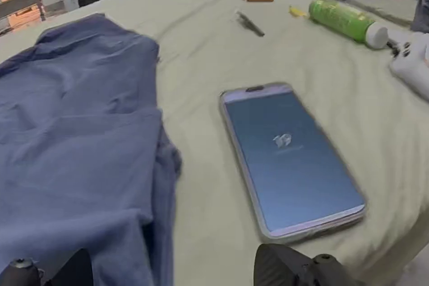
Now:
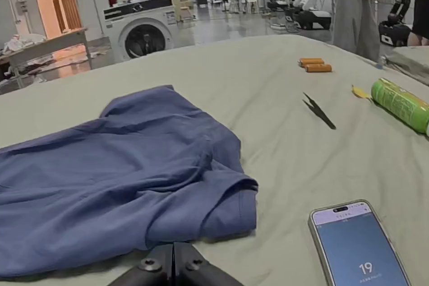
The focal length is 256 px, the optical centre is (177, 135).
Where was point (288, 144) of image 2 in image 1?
[211, 48]
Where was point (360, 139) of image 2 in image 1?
[289, 43]
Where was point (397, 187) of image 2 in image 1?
[328, 77]
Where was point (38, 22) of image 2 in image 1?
out of view
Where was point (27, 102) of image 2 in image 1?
out of view
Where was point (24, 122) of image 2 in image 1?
out of view
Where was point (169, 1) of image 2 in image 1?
out of view
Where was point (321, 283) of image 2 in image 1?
[228, 156]
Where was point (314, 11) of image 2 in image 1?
out of view
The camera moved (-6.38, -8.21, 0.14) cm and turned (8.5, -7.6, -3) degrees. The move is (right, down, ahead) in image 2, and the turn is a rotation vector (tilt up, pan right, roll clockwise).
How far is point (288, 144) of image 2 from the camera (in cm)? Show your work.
Match in image 1: (211, 48)
Lens distortion: too large to triangulate
Depth ≈ 35.7 cm
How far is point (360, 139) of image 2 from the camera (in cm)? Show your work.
Match in image 1: (289, 43)
Lens distortion: too large to triangulate
Depth ≈ 32.7 cm
